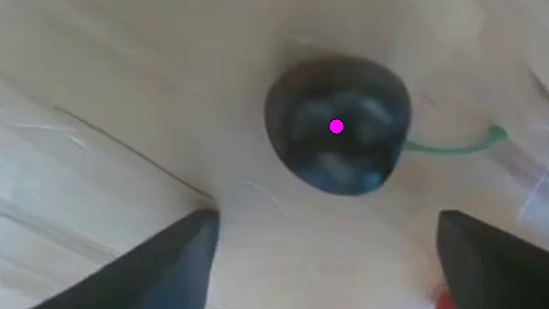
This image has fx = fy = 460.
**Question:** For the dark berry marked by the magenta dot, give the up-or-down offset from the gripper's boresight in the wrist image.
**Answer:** The vertical component of the dark berry marked by the magenta dot's offset from the gripper axis, in the wrist image, is 1.2 in up.

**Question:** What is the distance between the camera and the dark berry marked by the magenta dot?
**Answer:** Along the camera's viewing axis, the dark berry marked by the magenta dot is 3.4 in out.

